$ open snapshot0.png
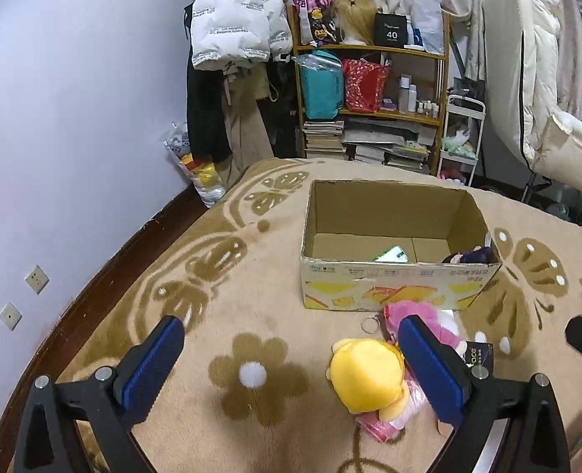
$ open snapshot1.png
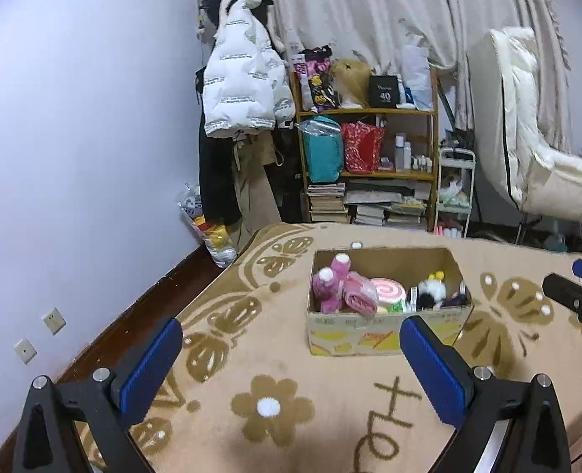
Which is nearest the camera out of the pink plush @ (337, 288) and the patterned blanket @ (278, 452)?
the patterned blanket
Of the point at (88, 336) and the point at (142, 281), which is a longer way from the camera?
the point at (142, 281)
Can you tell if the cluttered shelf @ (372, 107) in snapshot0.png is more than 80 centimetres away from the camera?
yes
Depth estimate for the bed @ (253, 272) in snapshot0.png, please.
39.7 centimetres
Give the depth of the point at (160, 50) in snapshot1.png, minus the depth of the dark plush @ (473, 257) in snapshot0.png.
73.0 centimetres
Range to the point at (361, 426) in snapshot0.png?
21.0 centimetres
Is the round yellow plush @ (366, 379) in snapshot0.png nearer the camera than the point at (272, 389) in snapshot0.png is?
yes
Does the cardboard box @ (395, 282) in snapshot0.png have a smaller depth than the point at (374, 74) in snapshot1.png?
yes
